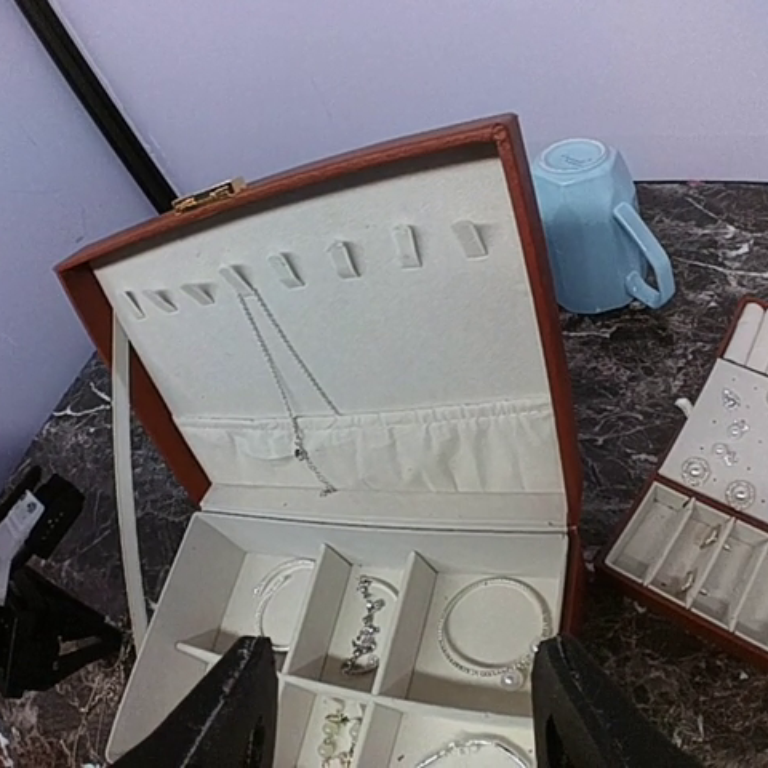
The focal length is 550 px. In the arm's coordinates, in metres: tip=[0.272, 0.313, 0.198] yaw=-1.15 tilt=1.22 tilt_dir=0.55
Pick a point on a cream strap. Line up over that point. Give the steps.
Cream strap: pixel (120, 344)
Where the gripper would land: (538, 740)
Offset right in the picture ≈ -0.173 m
Offset up in the picture ≈ 0.177 m
Picture right, in the arm's axes = (cos(yaw), sin(yaw)) = (cos(-1.15), sin(-1.15)) = (0.408, -0.913)
Picture up, in the arm's axes = (-sin(yaw), cos(yaw)) = (0.913, 0.408)
Move = offset right * picture right + offset up * picture up = -0.173 * (0.408, -0.913) + 0.177 * (0.913, 0.408) = (0.091, 0.230) m
New position = tip + move = (0.272, 0.313) + (0.091, 0.230) = (0.363, 0.543) m
Length of the move = sqrt(0.091^2 + 0.230^2) = 0.247 m
Lined up already (within 0.02 m)? 0.247 >= 0.02, so no
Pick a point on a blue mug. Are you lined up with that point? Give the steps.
Blue mug: pixel (604, 252)
Where the gripper would land: (538, 740)
Offset right in the picture ≈ 0.097 m
Offset up in the picture ≈ 0.274 m
Picture right, in the arm's axes = (cos(yaw), sin(yaw)) = (cos(-1.15), sin(-1.15)) = (0.408, -0.913)
Picture up, in the arm's axes = (-sin(yaw), cos(yaw)) = (0.913, 0.408)
Move = offset right * picture right + offset up * picture up = 0.097 * (0.408, -0.913) + 0.274 * (0.913, 0.408) = (0.290, 0.023) m
New position = tip + move = (0.272, 0.313) + (0.290, 0.023) = (0.562, 0.336) m
Length of the move = sqrt(0.290^2 + 0.023^2) = 0.291 m
Lined up (within 0.02 m)? 0.291 >= 0.02, so no
